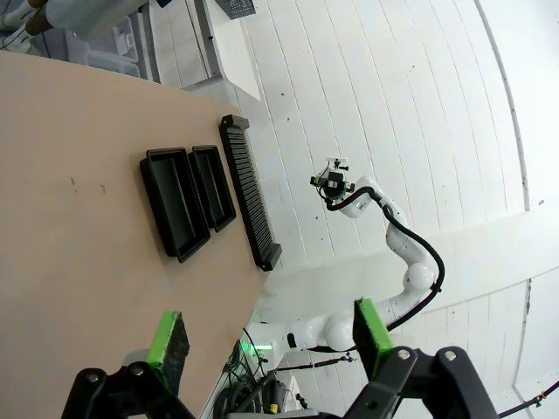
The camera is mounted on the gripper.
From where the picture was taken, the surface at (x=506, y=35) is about 1.6 metres away.
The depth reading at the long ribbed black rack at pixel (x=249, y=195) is 0.9 metres.
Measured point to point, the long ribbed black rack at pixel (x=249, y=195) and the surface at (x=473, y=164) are 1.7 metres apart.
